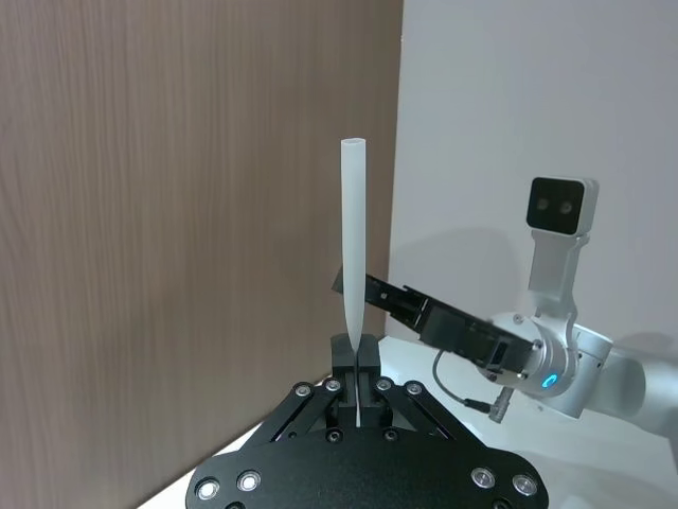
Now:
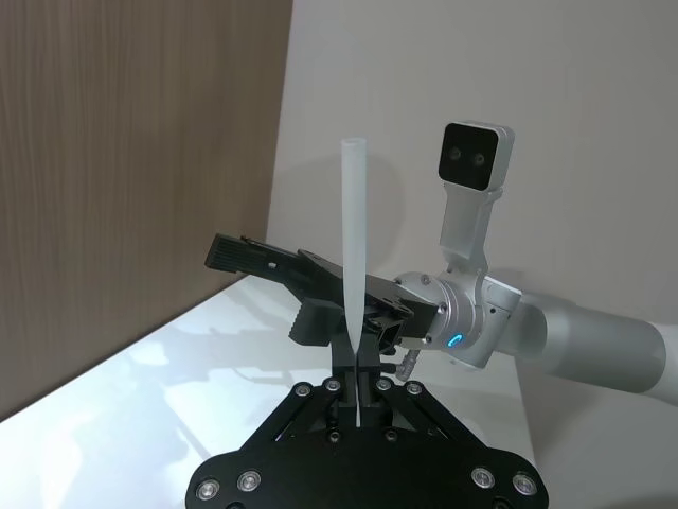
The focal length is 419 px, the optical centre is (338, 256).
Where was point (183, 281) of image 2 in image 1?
[316, 354]
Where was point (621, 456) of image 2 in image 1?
out of view
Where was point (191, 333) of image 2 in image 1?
hidden
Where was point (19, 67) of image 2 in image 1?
[206, 205]
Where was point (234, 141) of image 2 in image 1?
hidden
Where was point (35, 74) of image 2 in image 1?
[215, 207]
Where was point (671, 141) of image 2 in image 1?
out of view
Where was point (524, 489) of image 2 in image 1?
on the gripper
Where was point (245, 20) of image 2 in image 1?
[359, 130]
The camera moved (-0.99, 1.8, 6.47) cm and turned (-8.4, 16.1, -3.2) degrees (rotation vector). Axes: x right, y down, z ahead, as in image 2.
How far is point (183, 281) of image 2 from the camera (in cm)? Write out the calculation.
In image 1: (316, 354)
Lens distortion: small
Without the rotation = (316, 354) rotated by (8.4, -16.1, 3.2) degrees = (191, 290)
Parallax in y = 290 - 281 = 9 px, too small to triangulate
Depth ≈ 61.4 cm
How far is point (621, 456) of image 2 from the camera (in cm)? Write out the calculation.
In image 1: out of view, so can't triangulate
Depth ≈ 77.9 cm
